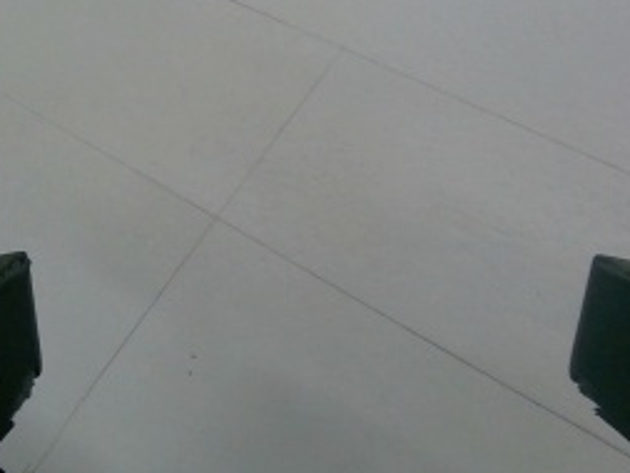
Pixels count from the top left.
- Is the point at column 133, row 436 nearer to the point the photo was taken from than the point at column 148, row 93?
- Yep
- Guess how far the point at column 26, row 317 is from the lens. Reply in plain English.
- 3.2 inches from the camera.
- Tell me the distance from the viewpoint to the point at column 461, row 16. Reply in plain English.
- That's 9.4 inches.
